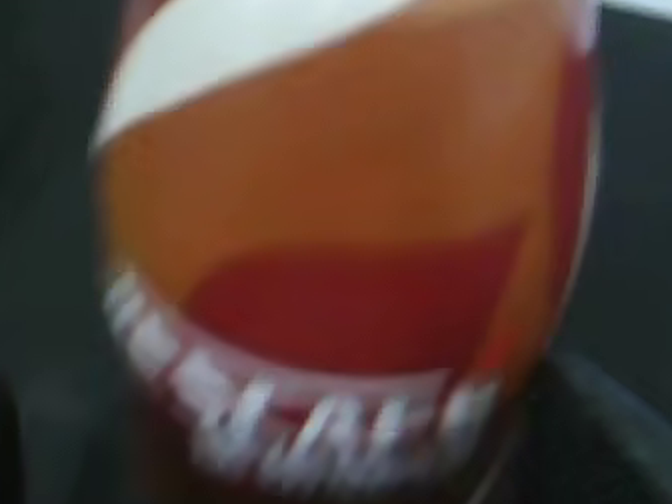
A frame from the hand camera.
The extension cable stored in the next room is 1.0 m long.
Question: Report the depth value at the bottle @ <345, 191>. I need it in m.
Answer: 0.085 metres

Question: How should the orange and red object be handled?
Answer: It should be grasped gently but securely by its sides, without squeezing it hard.

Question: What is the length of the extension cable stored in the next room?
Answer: The extension cable is 1.0 m long.

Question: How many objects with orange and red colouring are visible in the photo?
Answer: There is one such object visible.

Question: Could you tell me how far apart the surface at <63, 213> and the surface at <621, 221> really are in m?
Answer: 0.121 metres

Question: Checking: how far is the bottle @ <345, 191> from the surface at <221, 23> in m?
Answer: 0.018 metres

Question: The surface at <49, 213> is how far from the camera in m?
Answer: 0.211 metres

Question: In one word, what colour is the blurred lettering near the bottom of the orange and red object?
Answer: White

